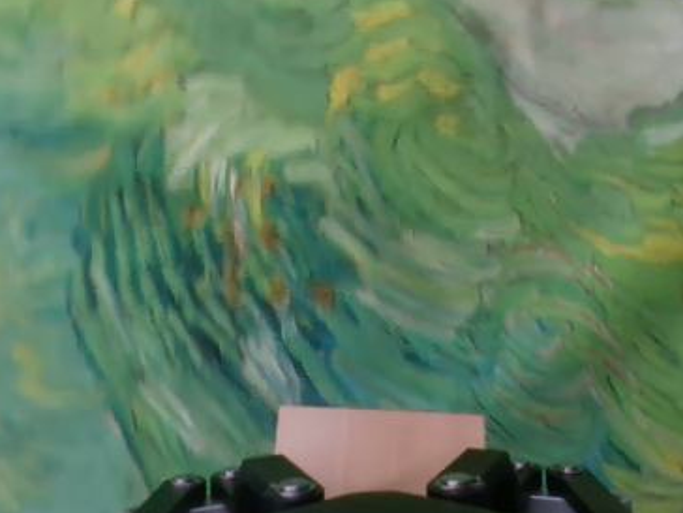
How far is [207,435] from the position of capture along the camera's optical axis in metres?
0.392

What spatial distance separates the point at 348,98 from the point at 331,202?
0.048 metres

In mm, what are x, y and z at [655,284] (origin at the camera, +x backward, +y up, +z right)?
(-383, -13, 144)

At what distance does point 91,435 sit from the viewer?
39.5 centimetres

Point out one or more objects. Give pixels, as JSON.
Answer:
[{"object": "block", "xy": [379, 450]}]

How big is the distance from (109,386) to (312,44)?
0.181 meters

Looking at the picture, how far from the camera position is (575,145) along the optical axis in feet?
1.261

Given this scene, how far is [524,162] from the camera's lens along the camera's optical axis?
1.265 feet

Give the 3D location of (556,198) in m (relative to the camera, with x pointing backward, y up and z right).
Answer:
(-0.385, 0.027, 0.099)

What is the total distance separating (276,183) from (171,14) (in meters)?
0.091

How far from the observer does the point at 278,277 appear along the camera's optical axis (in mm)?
391

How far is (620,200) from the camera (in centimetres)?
38.3

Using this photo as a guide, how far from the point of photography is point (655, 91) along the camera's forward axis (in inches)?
15.06

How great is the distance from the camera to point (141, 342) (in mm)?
393
